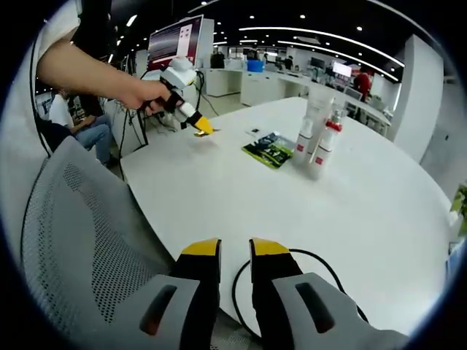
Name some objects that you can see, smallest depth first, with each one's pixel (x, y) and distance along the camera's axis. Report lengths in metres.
1. white bottle: [320, 158]; 0.280 m
2. white bottle: [305, 135]; 0.296 m
3. computer monitor: [339, 68]; 2.926 m
4. computer monitor: [315, 62]; 3.699 m

